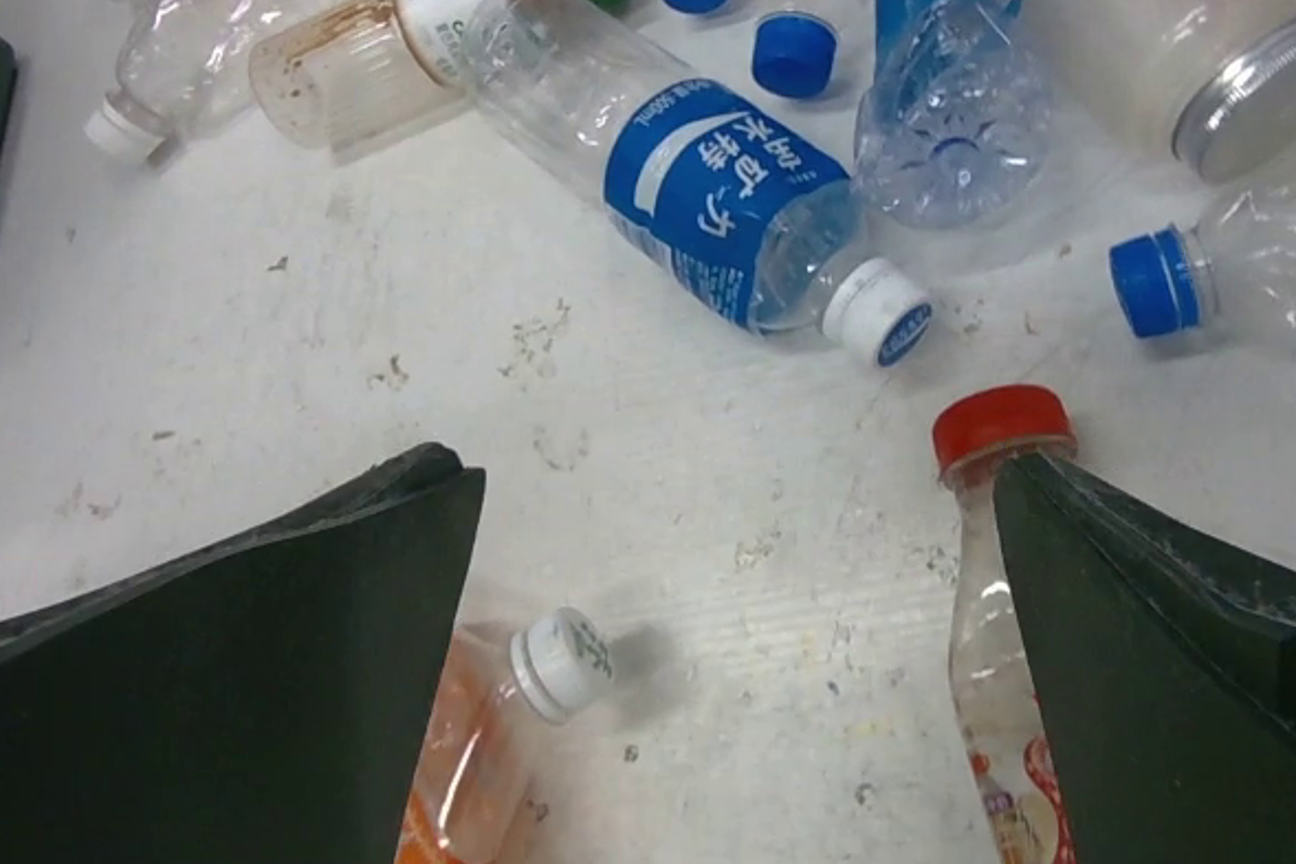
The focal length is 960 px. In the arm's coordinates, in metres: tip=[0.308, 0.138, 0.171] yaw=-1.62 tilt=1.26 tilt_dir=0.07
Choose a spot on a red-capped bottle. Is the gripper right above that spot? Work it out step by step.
Red-capped bottle: at (986, 614)
Going straight down, the gripper lands at: (924, 592)
Gap right in the image ≈ 0.023 m
Gap up in the image ≈ -0.011 m
Image right, in the arm's axes = (cos(yaw), sin(yaw)) = (cos(-1.62), sin(-1.62)) = (-0.049, -0.999)
Image up, in the arm's axes = (-sin(yaw), cos(yaw)) = (0.999, -0.049)
Move = gap right × image right + gap up × image up = 0.023 × (-0.049, -0.999) + (-0.011) × (0.999, -0.049) = (-0.012, -0.022) m
Target = tip + move = (0.308, 0.138) + (-0.012, -0.022) = (0.296, 0.116) m
Length of the move = √((-0.012)² + (-0.022)²) = 0.025 m
Lined up (within 0.02 m)? 0.025 ≥ 0.02, so no
